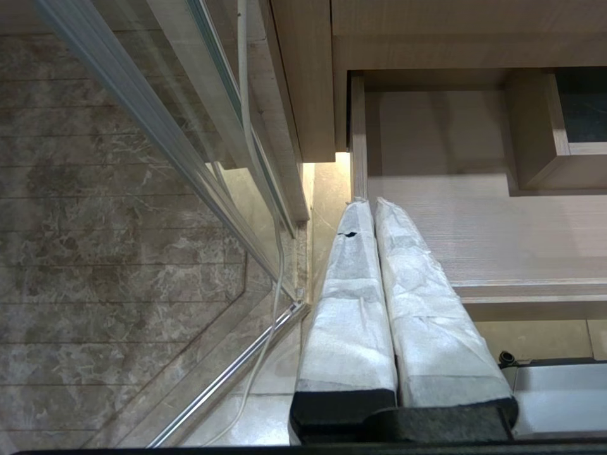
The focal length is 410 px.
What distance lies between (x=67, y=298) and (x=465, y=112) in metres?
0.871

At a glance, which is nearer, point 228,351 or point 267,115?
point 267,115

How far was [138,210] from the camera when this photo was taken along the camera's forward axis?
94.2 centimetres

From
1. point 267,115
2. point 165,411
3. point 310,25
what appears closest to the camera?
point 310,25

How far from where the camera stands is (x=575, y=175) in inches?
22.38

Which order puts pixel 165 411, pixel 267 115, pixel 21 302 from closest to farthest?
pixel 267 115
pixel 165 411
pixel 21 302

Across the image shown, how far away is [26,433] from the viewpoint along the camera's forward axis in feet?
2.656

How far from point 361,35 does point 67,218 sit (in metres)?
0.801

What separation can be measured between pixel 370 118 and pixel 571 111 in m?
0.368

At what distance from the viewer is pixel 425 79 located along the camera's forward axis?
663mm

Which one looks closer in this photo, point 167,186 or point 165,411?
point 165,411

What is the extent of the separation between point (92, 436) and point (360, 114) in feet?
2.513

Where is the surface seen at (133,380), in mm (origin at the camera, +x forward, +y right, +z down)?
(815, -331, 301)

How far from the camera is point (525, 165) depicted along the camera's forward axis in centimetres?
59.9

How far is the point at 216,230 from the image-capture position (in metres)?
0.873

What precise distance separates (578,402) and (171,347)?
2.334 ft

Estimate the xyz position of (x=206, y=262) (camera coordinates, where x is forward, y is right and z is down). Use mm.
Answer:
(888, -205, 76)

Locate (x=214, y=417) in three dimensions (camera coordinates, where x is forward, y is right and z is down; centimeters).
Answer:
(79.8, -17.1, 37.1)

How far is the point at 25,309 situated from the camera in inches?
35.27

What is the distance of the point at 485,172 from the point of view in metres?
0.637

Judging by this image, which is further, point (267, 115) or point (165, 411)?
point (165, 411)

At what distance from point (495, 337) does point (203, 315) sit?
59.5cm

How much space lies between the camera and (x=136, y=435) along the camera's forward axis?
2.566 ft
